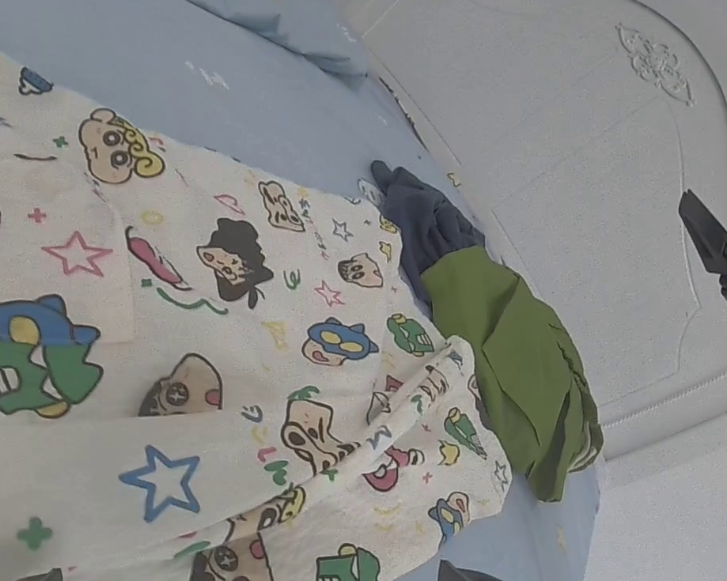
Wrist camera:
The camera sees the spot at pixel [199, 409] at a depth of 6.2 in.
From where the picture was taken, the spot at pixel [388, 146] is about 29.1 in away.
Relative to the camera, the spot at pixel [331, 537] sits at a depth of 6.7 in.
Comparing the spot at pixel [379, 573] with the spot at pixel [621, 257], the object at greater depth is the spot at pixel [621, 257].
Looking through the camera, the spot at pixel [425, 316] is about 15.6 in away.
